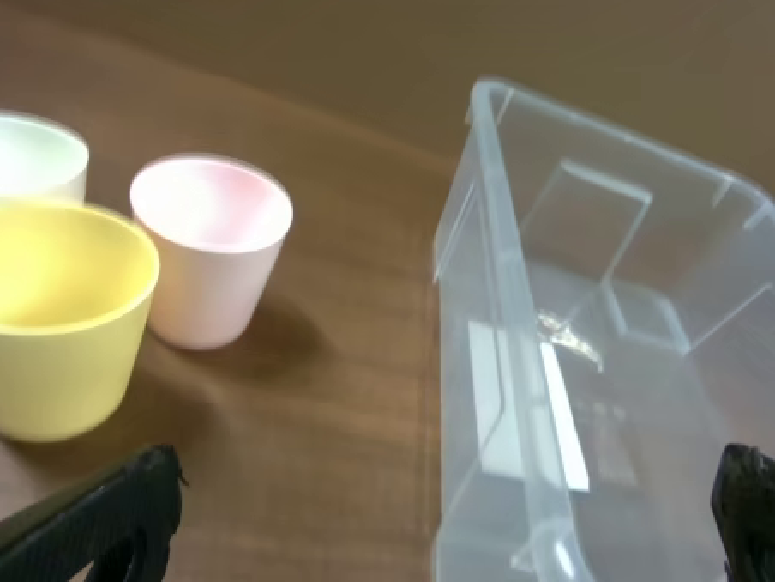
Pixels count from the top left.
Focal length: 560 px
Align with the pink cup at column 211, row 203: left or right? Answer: left
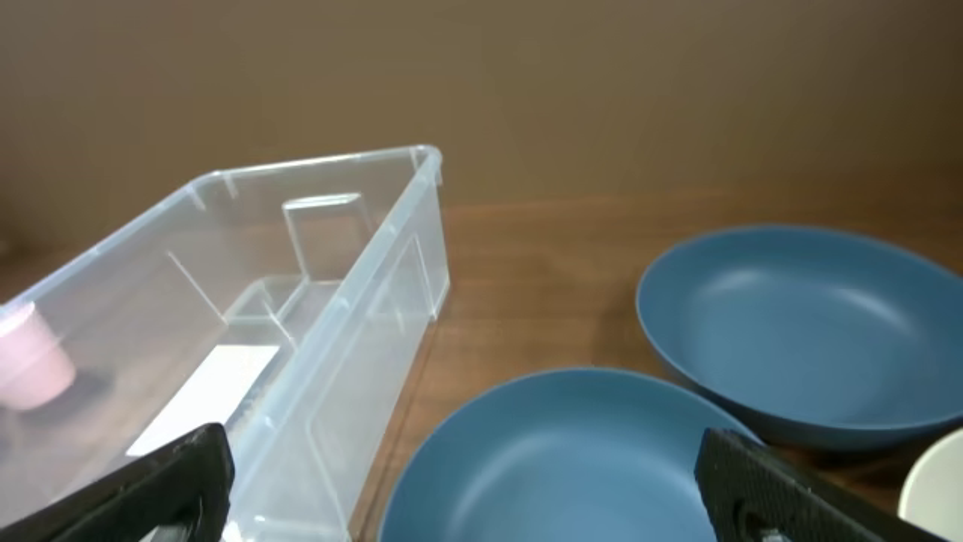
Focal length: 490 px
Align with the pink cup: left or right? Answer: left
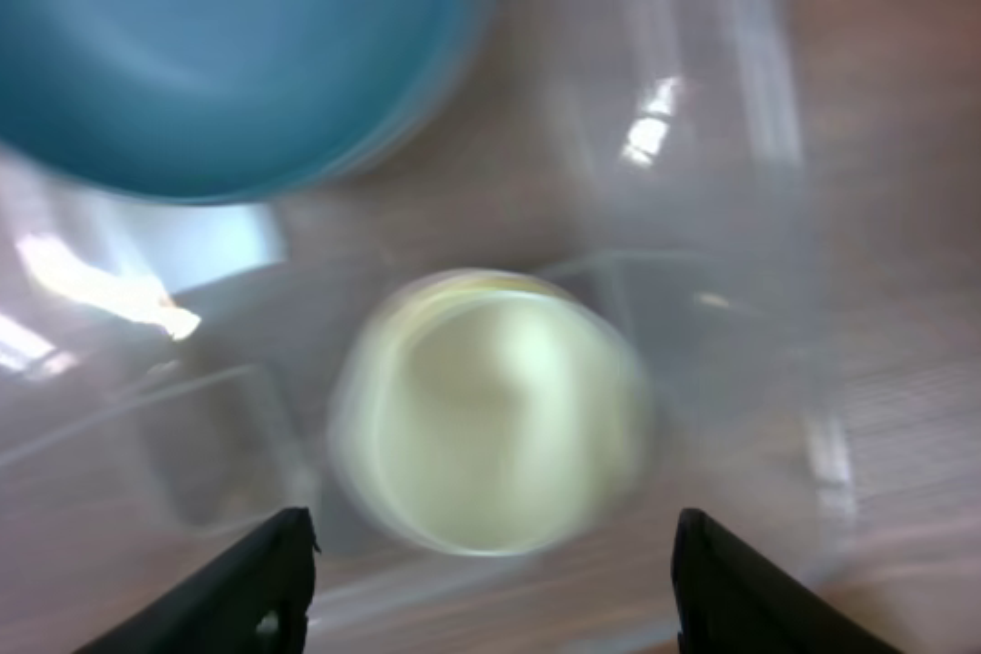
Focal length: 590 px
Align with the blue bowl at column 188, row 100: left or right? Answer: left
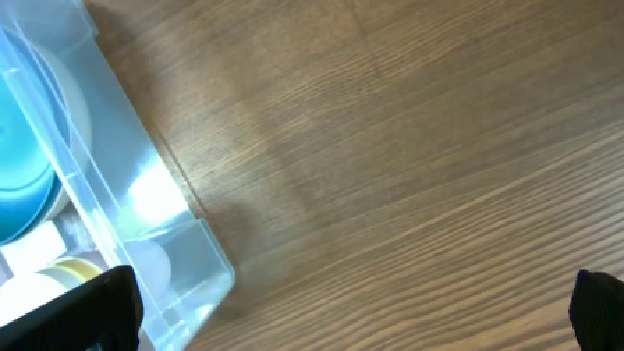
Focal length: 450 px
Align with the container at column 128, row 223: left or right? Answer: left
